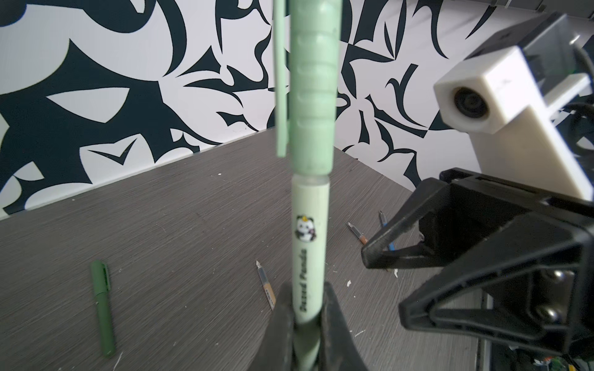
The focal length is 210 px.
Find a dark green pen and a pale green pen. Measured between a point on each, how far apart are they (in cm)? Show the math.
Dark green pen: at (100, 273), depth ≈ 31.0 cm
Pale green pen: at (308, 135), depth ≈ 5.6 cm
Offset in the image plane ≈ 34.0 cm
Depth offset = 31.0 − 5.6 = 25.4 cm
Distance = √(offset in the image plane² + depth offset²) = √(34.0² + 25.4²) = 42.4 cm
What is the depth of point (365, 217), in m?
0.515
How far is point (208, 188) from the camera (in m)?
0.492
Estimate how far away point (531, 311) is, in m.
0.104
